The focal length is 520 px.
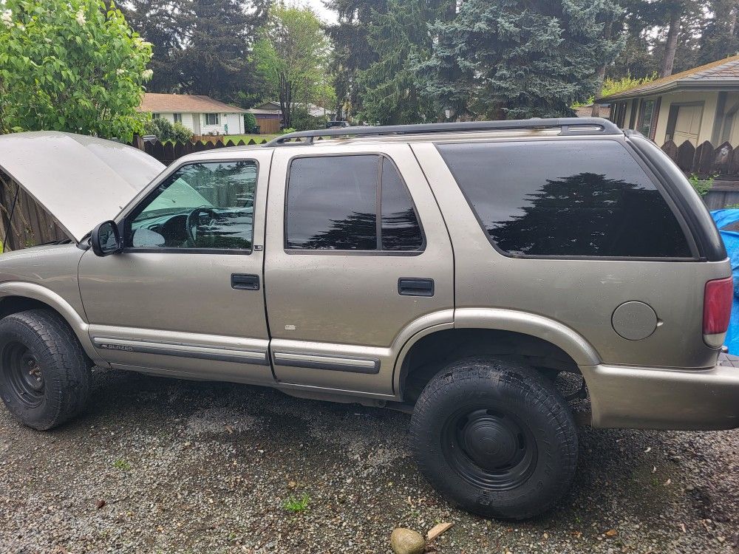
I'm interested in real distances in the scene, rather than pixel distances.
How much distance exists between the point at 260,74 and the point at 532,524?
52.2m

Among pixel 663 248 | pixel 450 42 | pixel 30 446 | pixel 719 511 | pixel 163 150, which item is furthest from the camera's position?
pixel 450 42

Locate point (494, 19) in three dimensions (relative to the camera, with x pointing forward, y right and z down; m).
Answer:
(16.33, 3.92, -8.11)

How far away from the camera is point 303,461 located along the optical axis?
128 inches

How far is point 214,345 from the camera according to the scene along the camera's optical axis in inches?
126

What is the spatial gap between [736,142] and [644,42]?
1005 inches

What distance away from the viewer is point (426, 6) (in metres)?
22.2

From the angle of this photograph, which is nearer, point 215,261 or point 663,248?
point 663,248

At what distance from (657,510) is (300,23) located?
55.8 m

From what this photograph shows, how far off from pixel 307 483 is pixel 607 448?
1927 millimetres

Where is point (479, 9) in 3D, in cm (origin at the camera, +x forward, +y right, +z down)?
(1652, 349, -853)

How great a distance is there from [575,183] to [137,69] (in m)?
5.60

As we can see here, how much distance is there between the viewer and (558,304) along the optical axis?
2.48 m

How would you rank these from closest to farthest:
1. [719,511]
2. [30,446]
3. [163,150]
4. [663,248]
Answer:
[663,248] < [719,511] < [30,446] < [163,150]

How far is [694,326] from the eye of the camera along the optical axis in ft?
7.50

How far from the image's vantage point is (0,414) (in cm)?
395

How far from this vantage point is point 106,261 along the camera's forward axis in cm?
334

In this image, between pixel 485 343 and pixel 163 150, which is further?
pixel 163 150

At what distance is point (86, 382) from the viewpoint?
3607 millimetres

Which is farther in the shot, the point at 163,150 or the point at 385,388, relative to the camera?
the point at 163,150

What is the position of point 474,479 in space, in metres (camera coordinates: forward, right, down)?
(2.76, 0.56, 1.08)

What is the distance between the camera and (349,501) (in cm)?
291

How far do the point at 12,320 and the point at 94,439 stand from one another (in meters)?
1.00
